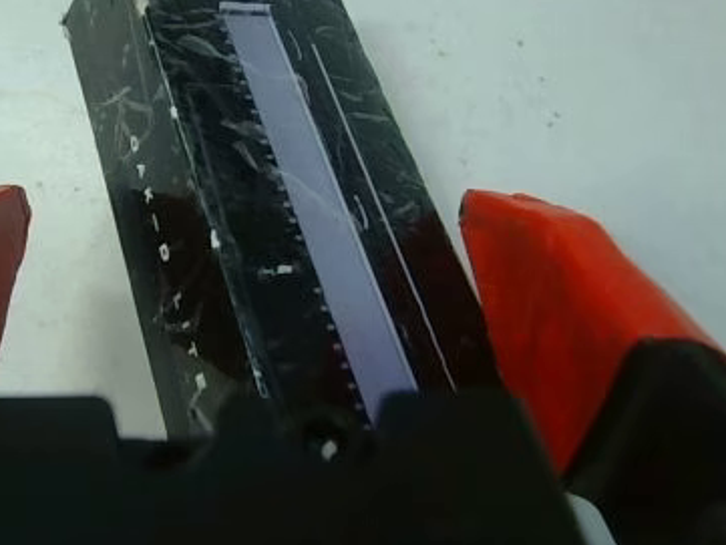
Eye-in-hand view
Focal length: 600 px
I'd like to know how much farther the surface at <720, 75> is than the surface at <576, 312> from where the camera is. Tell me briefly. -> Around 73 mm, I think.
distance from camera to the surface at <612, 171>? Tell me briefly. -> Maybe 152 mm.
Depth of the surface at <431, 79> from the viewer? Tell me briefly. -> About 153 mm from the camera.
The surface at <576, 143> to the surface at <568, 51>, how far? Tell me briefly. -> That's roughly 25 mm.
The surface at <576, 143> or the surface at <632, 324>: which one is farther away from the camera? Tell me briefly. -> I'd go with the surface at <576, 143>.
